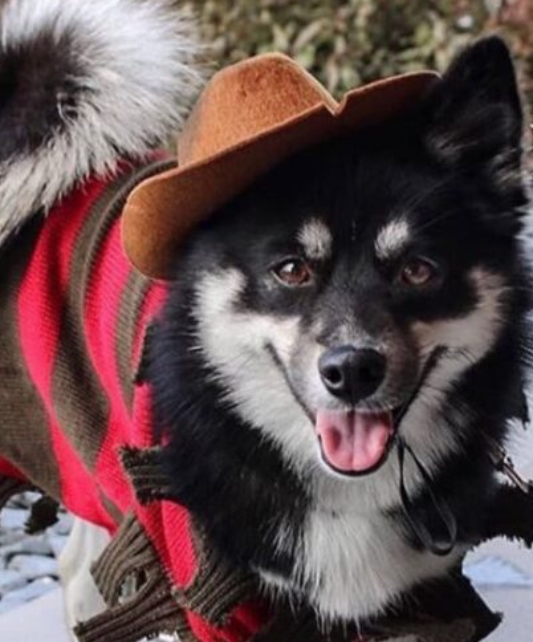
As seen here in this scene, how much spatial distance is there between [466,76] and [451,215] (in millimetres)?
181

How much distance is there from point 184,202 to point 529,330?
515 millimetres

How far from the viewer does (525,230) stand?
2.74m

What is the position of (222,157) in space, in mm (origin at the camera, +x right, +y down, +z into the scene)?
(-56, -205, 2447)

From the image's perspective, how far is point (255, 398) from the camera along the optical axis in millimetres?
2586

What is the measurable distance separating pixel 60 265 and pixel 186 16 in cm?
65

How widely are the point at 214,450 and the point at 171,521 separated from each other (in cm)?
16

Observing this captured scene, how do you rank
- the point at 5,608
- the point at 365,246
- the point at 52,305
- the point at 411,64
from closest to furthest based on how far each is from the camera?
the point at 365,246, the point at 52,305, the point at 5,608, the point at 411,64

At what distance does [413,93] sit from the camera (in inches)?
101

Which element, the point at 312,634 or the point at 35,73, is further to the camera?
the point at 35,73

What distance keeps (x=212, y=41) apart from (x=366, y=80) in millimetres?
654

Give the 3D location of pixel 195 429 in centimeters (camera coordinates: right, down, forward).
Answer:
(-10, 15, 262)

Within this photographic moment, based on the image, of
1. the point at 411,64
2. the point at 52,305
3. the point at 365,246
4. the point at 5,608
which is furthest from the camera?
the point at 411,64

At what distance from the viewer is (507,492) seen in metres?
2.84

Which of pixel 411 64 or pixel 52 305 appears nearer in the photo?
pixel 52 305

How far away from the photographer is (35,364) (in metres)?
3.06

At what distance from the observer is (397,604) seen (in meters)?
2.69

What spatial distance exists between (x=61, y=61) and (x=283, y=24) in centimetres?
472

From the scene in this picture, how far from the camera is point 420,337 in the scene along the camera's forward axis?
250 cm

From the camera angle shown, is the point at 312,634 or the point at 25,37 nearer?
the point at 312,634

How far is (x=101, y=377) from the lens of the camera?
117 inches

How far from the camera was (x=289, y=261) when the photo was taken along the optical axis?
251 cm

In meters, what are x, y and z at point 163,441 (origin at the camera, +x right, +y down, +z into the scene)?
(-0.14, 0.17, 2.68)
